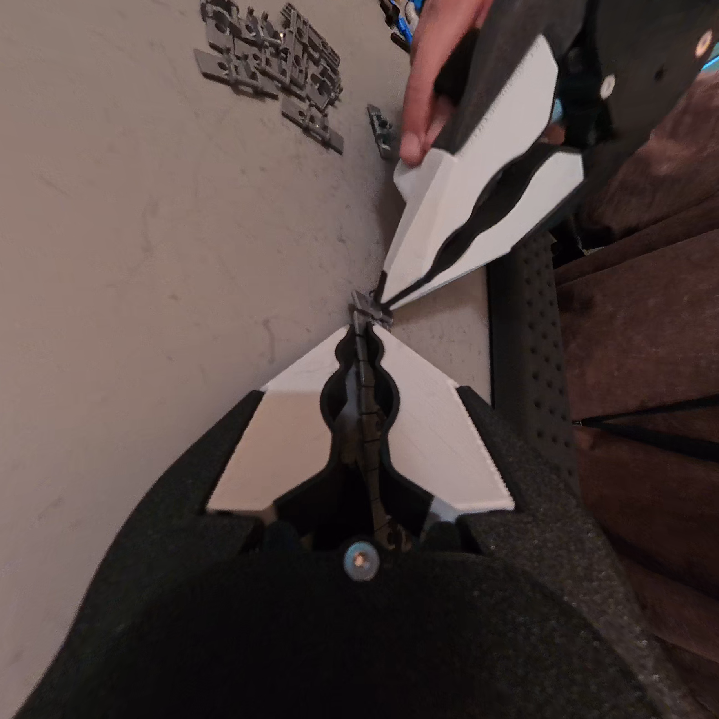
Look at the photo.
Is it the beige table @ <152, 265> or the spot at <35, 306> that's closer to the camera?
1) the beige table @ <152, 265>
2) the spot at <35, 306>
2) the spot at <35, 306>
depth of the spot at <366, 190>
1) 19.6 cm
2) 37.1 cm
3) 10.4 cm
1) 19.6 cm
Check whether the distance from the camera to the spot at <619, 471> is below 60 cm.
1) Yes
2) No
1) Yes
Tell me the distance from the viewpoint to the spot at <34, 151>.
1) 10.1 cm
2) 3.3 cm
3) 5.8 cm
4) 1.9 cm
1) 10.1 cm
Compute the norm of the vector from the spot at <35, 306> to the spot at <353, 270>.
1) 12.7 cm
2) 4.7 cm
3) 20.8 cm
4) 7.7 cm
1) 12.7 cm
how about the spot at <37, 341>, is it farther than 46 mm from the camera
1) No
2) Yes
2) Yes
